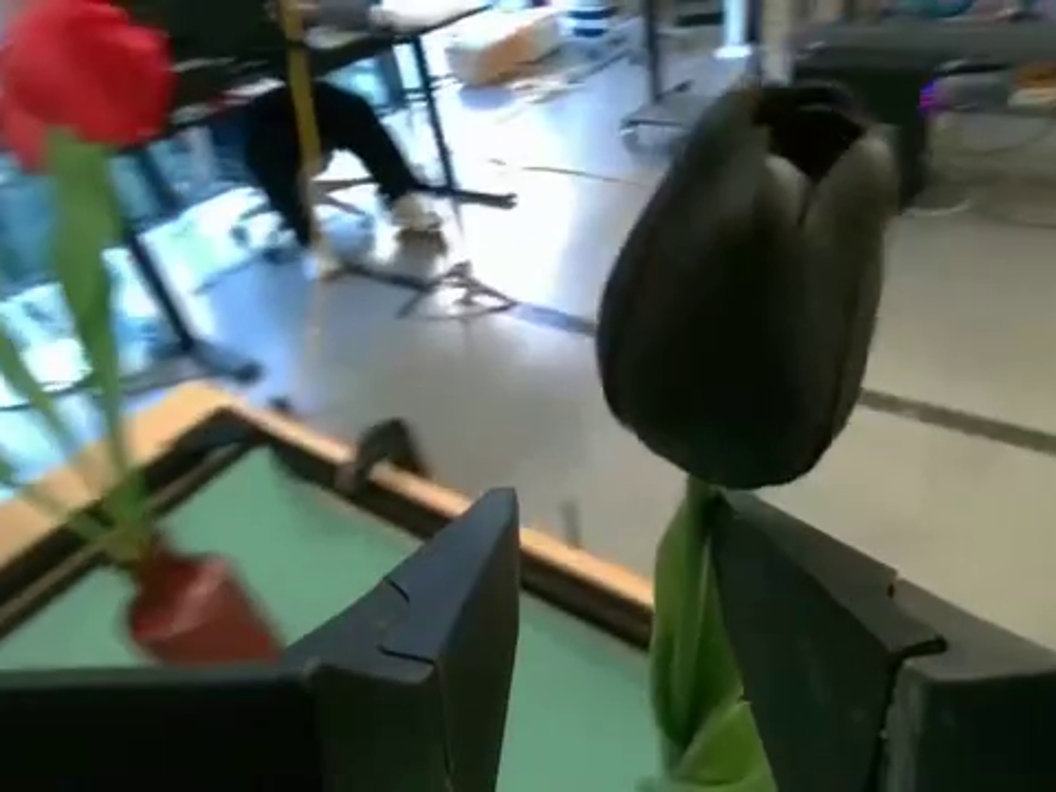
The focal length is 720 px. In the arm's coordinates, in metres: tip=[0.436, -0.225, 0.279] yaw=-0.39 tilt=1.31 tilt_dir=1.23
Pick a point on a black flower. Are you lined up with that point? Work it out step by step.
Black flower: at (749, 273)
Spot straight below the gripper: below the picture
Offset right in the picture ≈ 0.019 m
Offset up in the picture ≈ 0.004 m
Picture right, in the arm's axes = (cos(yaw), sin(yaw)) = (cos(-0.39), sin(-0.39)) = (0.925, -0.380)
Picture up, in the arm's axes = (-sin(yaw), cos(yaw)) = (0.380, 0.925)
Move = offset right · picture right + offset up · picture up = 0.019 · (0.925, -0.380) + 0.004 · (0.380, 0.925) = (0.019, -0.004) m
New position = tip + move = (0.436, -0.225) + (0.019, -0.004) = (0.455, -0.229) m
Distance to move = √(0.019² + (-0.004)²) = 0.019 m
Lined up (within 0.02 m)? 0.019 < 0.02, so yes
